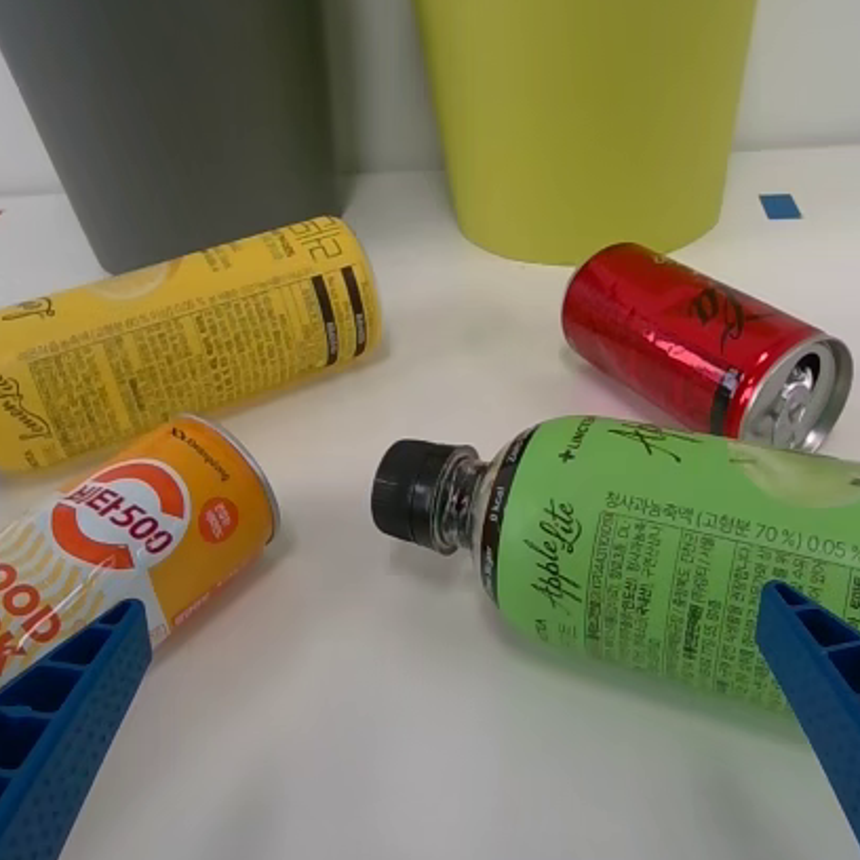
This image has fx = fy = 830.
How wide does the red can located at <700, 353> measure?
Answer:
About 2.0 inches across.
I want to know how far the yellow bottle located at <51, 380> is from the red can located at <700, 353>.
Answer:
Roughly 9.1 inches.
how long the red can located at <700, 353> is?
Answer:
Around 4.4 inches, longest side.
